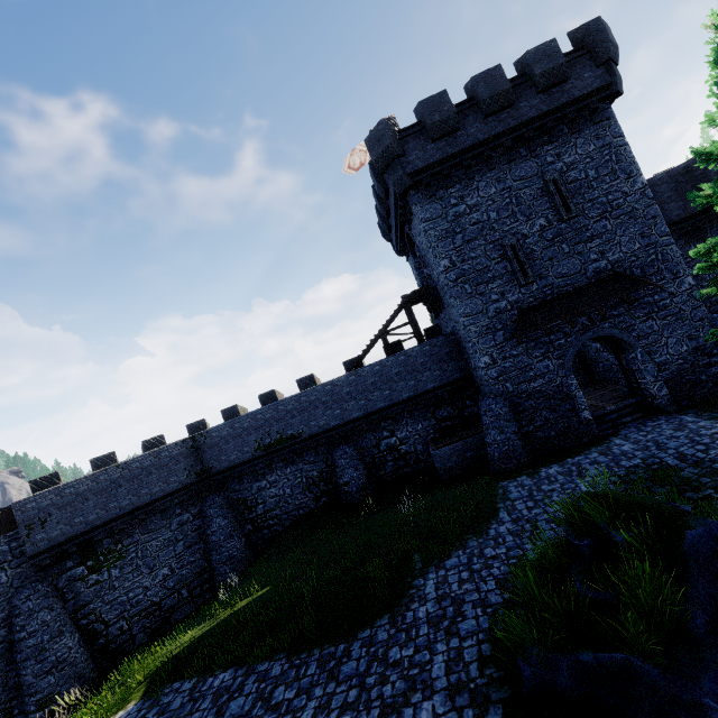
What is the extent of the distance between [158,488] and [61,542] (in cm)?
444

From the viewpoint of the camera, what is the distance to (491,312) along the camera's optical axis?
54.9ft

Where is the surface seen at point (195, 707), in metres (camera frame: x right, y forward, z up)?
(-3.89, 8.55, -8.30)

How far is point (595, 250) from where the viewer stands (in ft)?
53.4

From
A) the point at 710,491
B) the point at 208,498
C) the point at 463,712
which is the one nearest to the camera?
the point at 463,712

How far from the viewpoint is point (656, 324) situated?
15.9 m

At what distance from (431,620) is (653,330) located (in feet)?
51.1

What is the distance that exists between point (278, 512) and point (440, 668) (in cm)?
1622

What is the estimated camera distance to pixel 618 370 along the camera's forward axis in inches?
698

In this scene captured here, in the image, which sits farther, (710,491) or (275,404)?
(275,404)

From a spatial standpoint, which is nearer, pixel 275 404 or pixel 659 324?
pixel 659 324

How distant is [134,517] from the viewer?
63.3 ft

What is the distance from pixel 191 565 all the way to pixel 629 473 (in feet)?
70.8

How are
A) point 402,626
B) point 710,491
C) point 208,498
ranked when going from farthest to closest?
point 208,498 → point 710,491 → point 402,626

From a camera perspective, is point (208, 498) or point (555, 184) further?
point (208, 498)

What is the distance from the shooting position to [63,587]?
17047 millimetres

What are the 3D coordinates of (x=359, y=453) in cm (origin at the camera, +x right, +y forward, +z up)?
(3, 2067, -546)

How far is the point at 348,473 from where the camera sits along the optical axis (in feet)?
64.9

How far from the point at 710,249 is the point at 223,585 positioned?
24.4 meters

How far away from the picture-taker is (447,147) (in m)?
16.7

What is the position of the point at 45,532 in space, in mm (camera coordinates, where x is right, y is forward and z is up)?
(-14739, 16875, -8147)

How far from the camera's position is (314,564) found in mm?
13250

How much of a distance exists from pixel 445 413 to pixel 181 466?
15557mm
